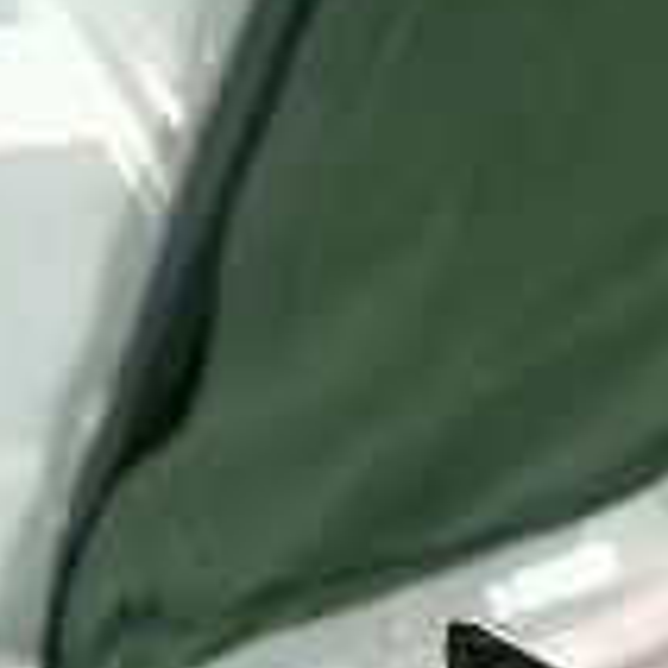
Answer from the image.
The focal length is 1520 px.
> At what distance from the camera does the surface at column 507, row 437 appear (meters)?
The surface at column 507, row 437 appears at a camera distance of 0.305 meters.
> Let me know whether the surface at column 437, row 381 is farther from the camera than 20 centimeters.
Yes.
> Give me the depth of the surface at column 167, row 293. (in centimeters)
The estimated depth of the surface at column 167, row 293 from the camera is 20.6 centimeters.
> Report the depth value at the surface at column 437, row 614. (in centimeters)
The z-distance from the camera to the surface at column 437, row 614 is 34.7 centimeters.
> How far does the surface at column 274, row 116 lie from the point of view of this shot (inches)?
The estimated depth of the surface at column 274, row 116 from the camera is 7.7 inches.
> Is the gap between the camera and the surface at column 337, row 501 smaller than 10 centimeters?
No.
